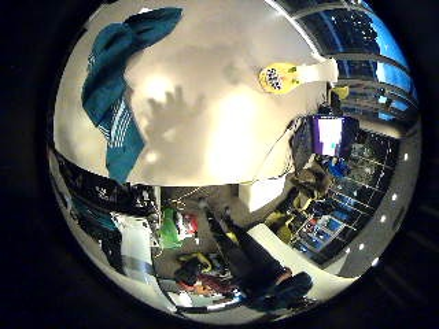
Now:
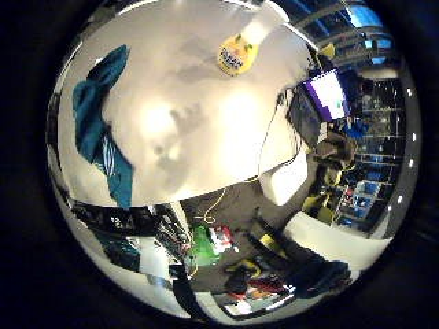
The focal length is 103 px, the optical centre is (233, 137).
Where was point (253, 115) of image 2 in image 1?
[266, 131]
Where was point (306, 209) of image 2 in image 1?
[269, 222]
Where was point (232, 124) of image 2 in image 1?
[249, 132]
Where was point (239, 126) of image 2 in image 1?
[253, 137]
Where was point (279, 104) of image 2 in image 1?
[288, 129]
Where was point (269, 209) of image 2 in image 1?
[237, 211]
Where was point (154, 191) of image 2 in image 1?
[156, 172]
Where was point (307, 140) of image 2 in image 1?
[297, 165]
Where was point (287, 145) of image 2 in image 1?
[281, 165]
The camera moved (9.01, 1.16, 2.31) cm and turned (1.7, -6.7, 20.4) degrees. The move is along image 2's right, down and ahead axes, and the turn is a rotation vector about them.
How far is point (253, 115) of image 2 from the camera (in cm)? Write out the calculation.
In image 1: (266, 131)
Lens distortion: small
Corrected for the turn = (266, 131) rotated by (-1.7, 6.7, -20.4) degrees = (276, 120)
Shift in x = 276 - 253 = 23 px
Pixels from centre = 276 - 233 = 43 px
Depth = (focal length * move right - pixels from centre * move ahead) / shift = (103 * 9.01 - 43 * 2.31) / 23 = (928.03 - 99.33) / 23 = 828.7 / 23 = 36.0 cm
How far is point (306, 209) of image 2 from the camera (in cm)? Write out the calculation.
In image 1: (269, 222)
Lens distortion: too large to triangulate
Estimated depth ~ 186.9 cm
